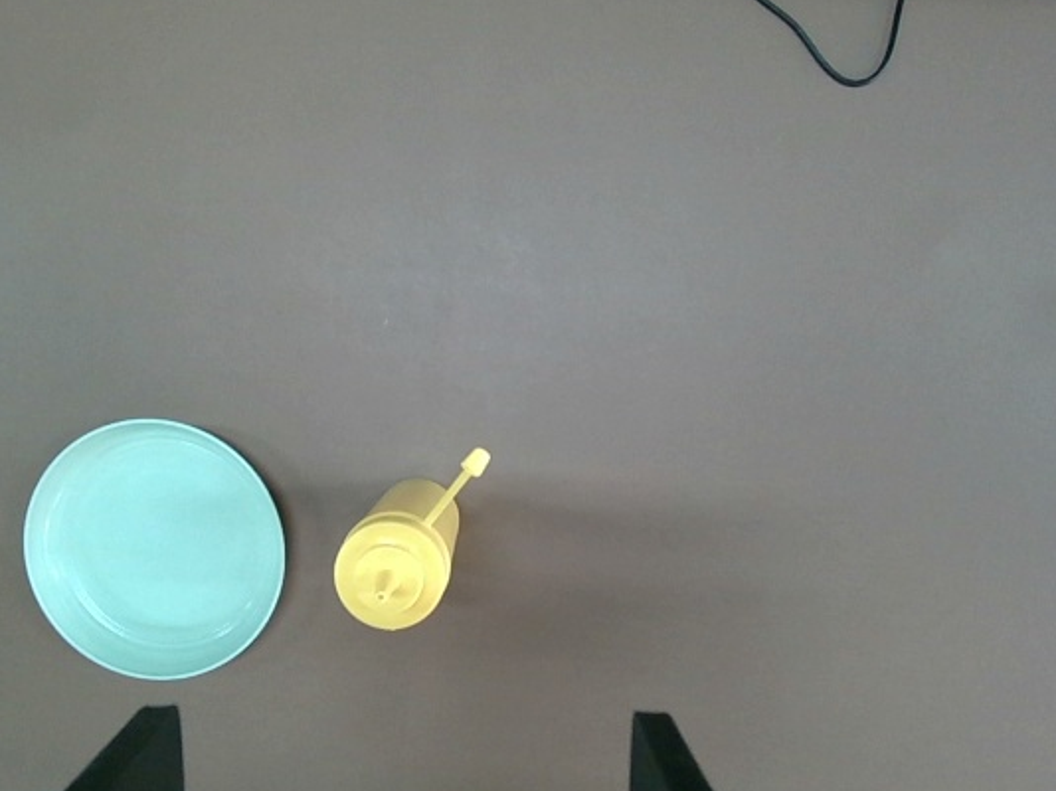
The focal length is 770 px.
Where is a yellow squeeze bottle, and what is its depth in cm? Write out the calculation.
Location: (394, 556)
Opposite edges: (365, 516), (453, 546)
Apparent span = sqrt((453 - 365)**2 + (546 - 516)**2) = 93 px
Real span ~ 5.2 cm
Depth = focal length * real span / apparent span = 770 * 5.2 / 93 = 43.1 cm
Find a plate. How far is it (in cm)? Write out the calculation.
Location: (153, 528)
Opposite edges: (24, 549), (283, 549)
Apparent span = 283 - 24 = 259 px
Real span ~ 19.6 cm
Depth = focal length * real span / apparent span = 770 * 19.6 / 259 = 58.3 cm
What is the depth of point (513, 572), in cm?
58.3
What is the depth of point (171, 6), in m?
0.550
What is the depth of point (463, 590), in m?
0.586
